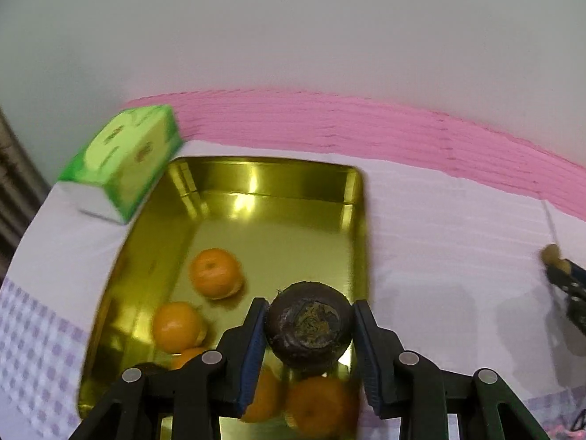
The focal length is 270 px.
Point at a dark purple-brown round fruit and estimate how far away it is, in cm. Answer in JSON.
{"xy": [308, 320], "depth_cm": 10.0}
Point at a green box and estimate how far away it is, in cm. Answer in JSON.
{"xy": [114, 170], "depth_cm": 20.4}
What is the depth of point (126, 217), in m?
0.233
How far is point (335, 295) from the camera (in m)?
0.108
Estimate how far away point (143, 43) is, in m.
0.306
